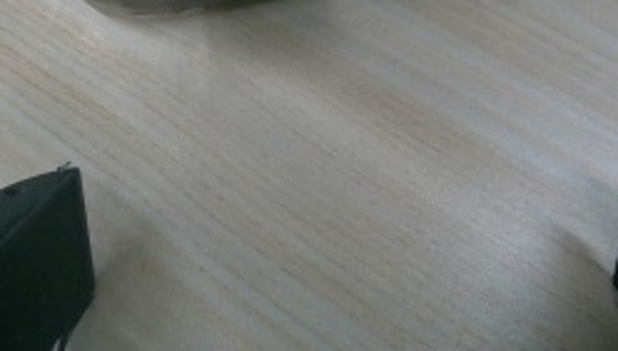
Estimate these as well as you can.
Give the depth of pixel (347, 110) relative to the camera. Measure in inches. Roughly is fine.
About 4 inches
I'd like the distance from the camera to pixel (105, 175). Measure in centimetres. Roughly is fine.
About 11 centimetres
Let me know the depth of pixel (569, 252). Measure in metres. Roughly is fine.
About 0.10 metres
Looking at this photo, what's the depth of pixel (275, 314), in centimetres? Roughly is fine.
About 10 centimetres
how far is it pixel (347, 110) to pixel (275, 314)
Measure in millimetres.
About 44 millimetres
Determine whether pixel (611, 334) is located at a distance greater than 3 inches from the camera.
Yep
